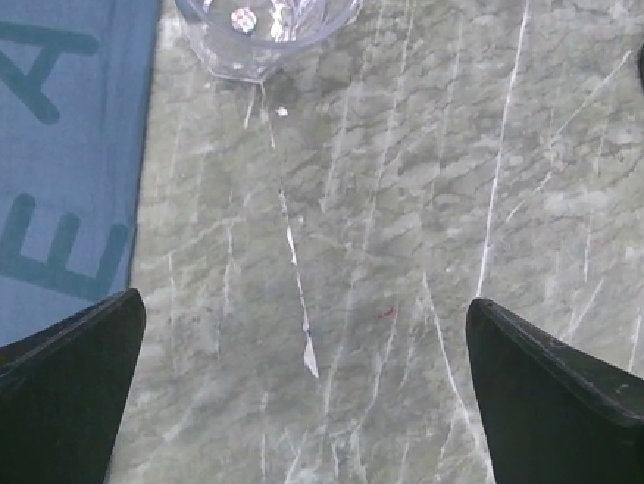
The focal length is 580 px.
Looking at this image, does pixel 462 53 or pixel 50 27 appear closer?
pixel 50 27

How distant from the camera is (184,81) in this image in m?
0.310

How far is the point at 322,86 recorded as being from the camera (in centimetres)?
33.1

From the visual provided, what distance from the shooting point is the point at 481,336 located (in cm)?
13.6

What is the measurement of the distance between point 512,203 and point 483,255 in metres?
0.039

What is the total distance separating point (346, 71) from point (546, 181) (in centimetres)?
14.8

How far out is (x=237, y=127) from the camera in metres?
0.318

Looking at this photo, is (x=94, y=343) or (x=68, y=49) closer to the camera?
(x=94, y=343)

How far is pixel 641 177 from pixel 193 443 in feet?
1.104

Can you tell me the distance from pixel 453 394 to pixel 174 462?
0.551 ft

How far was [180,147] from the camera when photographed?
310 mm

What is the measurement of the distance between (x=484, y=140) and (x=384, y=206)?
0.260 feet

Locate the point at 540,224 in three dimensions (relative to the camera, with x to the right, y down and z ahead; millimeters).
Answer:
(141, -11, 369)

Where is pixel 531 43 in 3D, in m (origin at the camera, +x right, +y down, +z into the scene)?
(0.135, -0.128, 0.367)

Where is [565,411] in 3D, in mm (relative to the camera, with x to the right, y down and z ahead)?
(38, 26, 89)

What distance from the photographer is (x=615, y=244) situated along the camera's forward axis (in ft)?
1.261

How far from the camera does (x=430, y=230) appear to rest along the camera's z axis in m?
0.348

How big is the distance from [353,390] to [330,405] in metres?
0.016

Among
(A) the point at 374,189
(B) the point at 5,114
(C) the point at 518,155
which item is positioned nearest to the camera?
(B) the point at 5,114

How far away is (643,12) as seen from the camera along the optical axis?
0.391 meters

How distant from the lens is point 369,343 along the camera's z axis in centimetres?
33.8

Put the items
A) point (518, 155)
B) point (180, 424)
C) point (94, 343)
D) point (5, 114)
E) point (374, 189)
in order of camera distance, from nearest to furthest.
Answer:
point (94, 343)
point (5, 114)
point (180, 424)
point (374, 189)
point (518, 155)

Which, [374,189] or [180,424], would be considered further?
[374,189]
